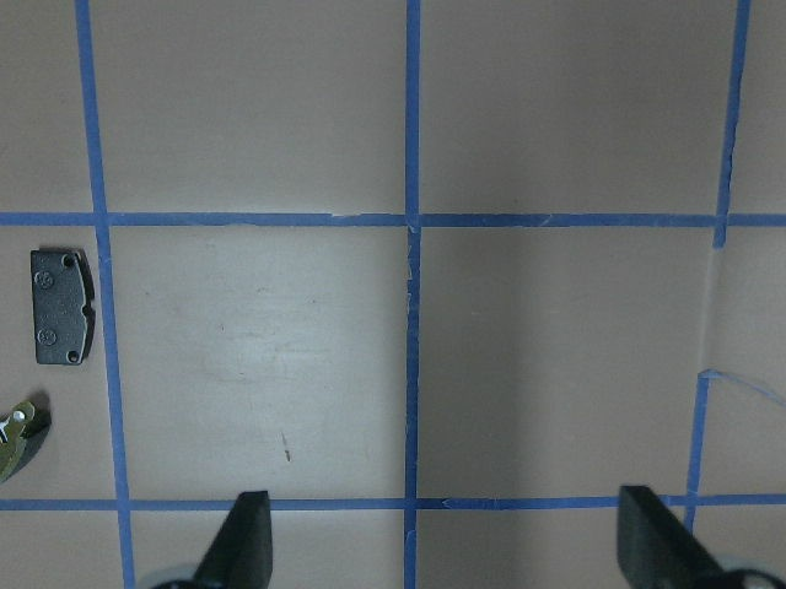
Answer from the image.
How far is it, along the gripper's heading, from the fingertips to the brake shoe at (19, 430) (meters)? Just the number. 0.273
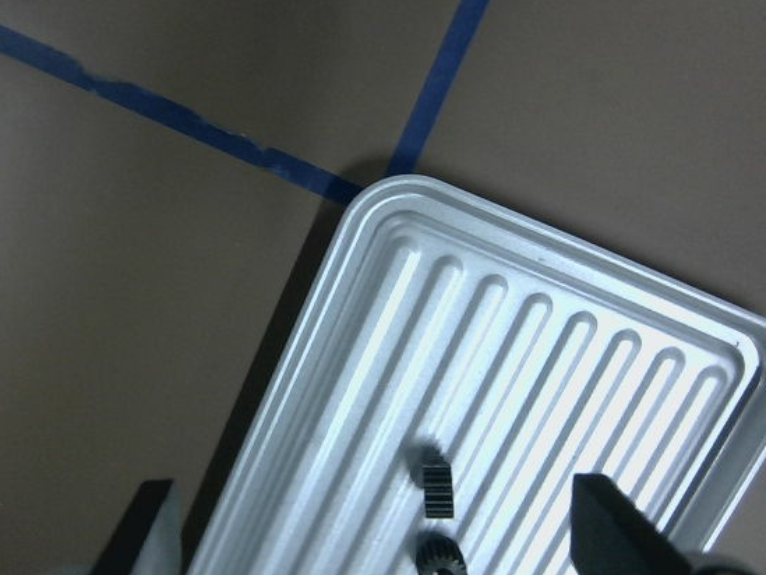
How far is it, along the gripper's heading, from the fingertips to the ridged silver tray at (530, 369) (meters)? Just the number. 0.116
